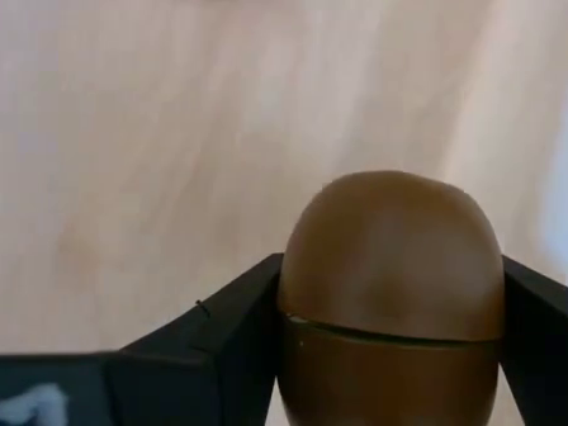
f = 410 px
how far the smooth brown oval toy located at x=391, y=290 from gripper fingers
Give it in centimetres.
3.3 cm.
